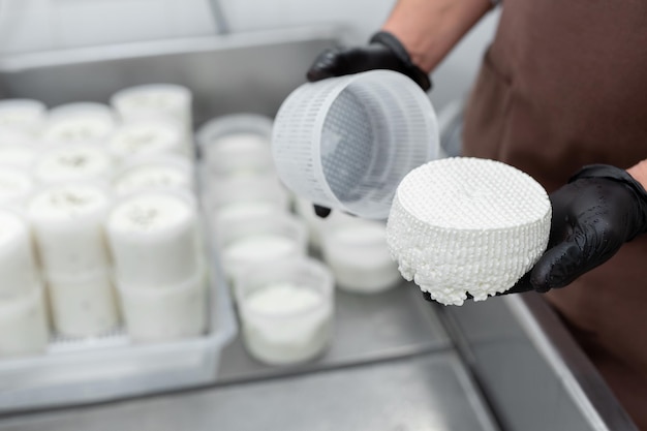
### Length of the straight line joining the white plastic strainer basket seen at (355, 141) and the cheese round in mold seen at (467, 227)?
9.3 inches

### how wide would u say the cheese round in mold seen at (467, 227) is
4.9 inches

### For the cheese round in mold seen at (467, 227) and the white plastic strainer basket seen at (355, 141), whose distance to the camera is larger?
the white plastic strainer basket

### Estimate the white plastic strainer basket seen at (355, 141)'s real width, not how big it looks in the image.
5.2 inches

